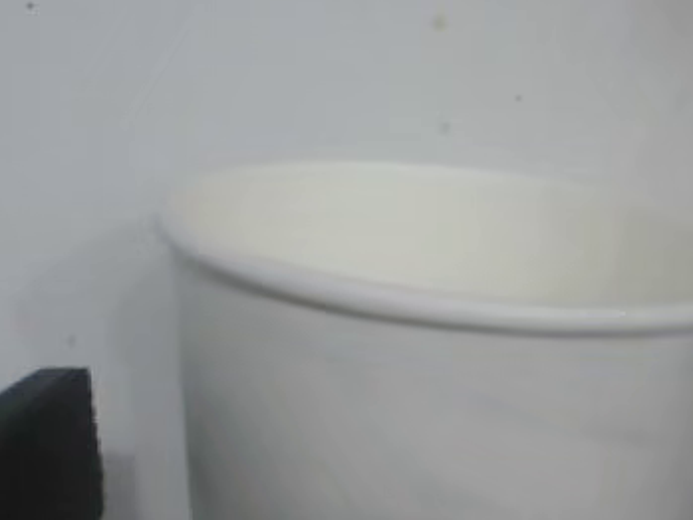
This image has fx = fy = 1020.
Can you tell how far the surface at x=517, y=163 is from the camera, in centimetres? 13.4 centimetres
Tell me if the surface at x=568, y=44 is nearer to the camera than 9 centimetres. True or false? false
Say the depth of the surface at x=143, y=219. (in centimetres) 14.9 centimetres
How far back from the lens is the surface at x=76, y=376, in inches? 4.8 inches
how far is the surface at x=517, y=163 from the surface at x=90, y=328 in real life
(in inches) 2.6 inches
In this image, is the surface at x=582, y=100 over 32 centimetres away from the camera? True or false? false
